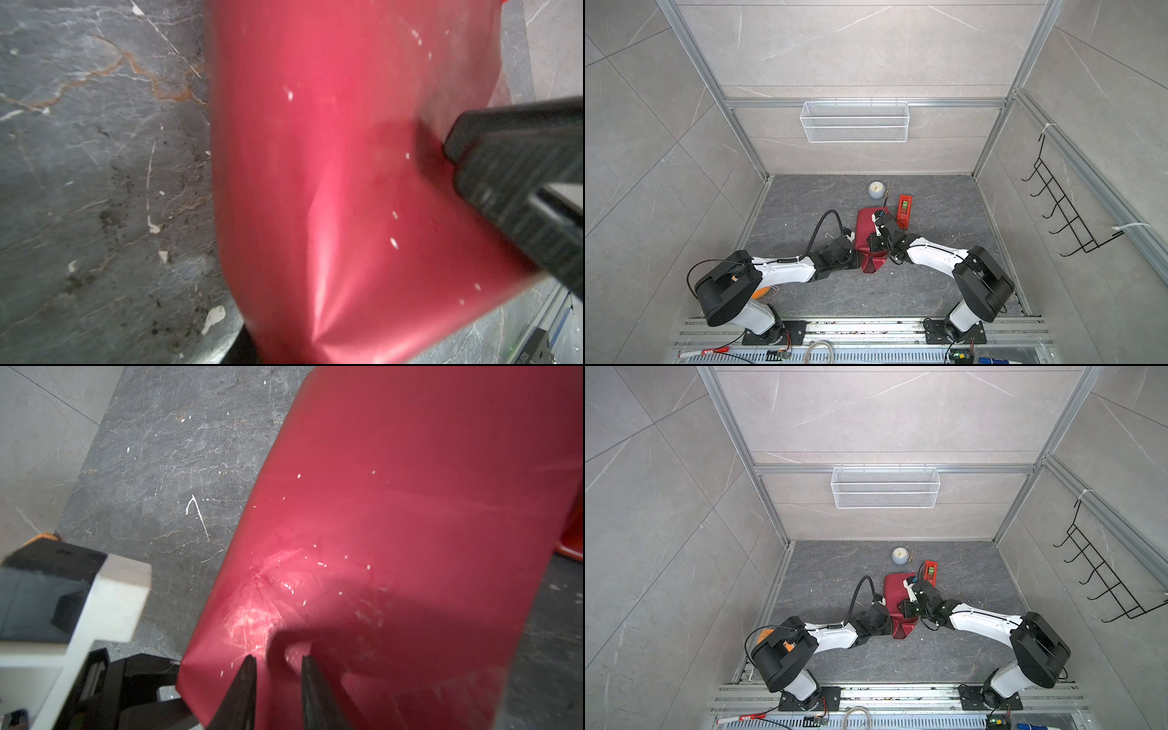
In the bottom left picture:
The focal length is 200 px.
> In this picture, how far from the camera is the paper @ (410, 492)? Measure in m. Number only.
0.087
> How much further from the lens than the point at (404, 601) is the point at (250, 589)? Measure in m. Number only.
0.028
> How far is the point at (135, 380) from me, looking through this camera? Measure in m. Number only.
0.400
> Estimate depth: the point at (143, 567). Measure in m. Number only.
0.102
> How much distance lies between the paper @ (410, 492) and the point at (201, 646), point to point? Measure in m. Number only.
0.129
